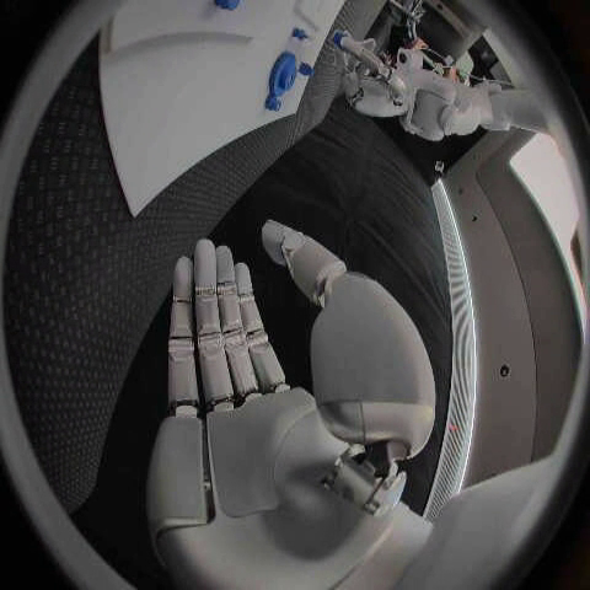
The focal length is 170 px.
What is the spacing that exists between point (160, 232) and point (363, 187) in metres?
1.46

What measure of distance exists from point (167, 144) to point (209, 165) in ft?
0.27

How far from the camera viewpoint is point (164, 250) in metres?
0.17

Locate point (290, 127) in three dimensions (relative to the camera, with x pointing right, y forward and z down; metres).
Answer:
(0.002, 0.352, -0.352)

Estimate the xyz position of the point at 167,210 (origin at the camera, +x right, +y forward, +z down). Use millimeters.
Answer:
(-137, 148, -76)

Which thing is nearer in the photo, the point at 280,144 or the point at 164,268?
the point at 164,268

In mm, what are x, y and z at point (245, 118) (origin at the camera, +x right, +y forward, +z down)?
(-63, 179, -198)

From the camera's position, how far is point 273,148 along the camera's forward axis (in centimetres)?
34.1

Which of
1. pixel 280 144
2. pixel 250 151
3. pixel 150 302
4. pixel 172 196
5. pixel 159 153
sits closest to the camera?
pixel 159 153

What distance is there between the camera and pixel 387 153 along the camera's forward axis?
1512 millimetres

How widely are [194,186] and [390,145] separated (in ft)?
7.84

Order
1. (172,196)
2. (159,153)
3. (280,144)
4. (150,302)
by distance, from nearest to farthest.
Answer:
(159,153), (172,196), (150,302), (280,144)

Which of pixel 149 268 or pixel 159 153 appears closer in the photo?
pixel 159 153

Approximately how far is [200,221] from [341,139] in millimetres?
1765

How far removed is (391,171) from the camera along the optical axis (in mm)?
1395

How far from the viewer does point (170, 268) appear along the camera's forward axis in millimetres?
205

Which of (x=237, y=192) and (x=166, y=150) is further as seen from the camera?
(x=237, y=192)

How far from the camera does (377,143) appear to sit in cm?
151.9

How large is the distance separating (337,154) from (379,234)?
730mm

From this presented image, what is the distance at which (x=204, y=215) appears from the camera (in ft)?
0.77

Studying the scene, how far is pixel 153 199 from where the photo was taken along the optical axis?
0.12 m

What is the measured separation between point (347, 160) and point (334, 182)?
0.36m

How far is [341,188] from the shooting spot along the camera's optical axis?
1.14 meters
